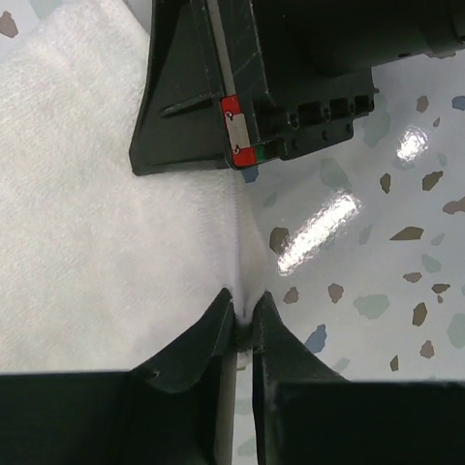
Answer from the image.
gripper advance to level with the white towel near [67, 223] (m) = 0.054
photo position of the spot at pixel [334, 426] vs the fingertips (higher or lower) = lower
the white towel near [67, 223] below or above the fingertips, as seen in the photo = above
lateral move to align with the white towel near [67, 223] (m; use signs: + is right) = -0.094
